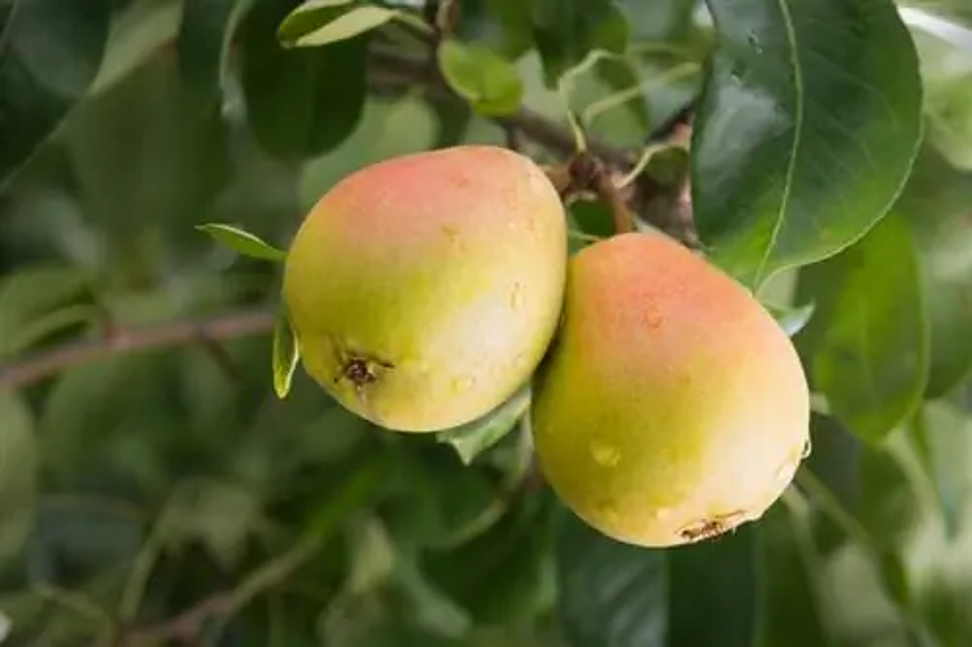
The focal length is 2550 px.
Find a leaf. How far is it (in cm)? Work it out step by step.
Position in the image: (867, 331)
Opposite edges: (867, 440), (883, 220)
Span in the image = √((883 - 867)² + (440 - 220)²) = 221 px
Physical span ≈ 6.2 cm
Depth = focal length · physical span / span in the image = 2550 · 6.2 / 221 = 71.5 cm
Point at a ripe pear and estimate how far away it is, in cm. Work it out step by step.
Position in the image: (667, 397)
Opposite edges: (624, 238), (702, 537)
Span in the image = √((702 - 624)² + (537 - 238)²) = 309 px
Physical span ≈ 6.8 cm
Depth = focal length · physical span / span in the image = 2550 · 6.8 / 309 = 56.1 cm
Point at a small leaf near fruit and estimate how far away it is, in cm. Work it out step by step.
Position in the image: (486, 428)
Opposite edges: (455, 449), (529, 399)
Span in the image = √((529 - 455)² + (449 - 399)²) = 89 px
Physical span ≈ 2.3 cm
Depth = focal length · physical span / span in the image = 2550 · 2.3 / 89 = 65.9 cm
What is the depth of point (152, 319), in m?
0.948
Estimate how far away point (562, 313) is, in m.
0.574
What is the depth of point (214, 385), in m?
0.940
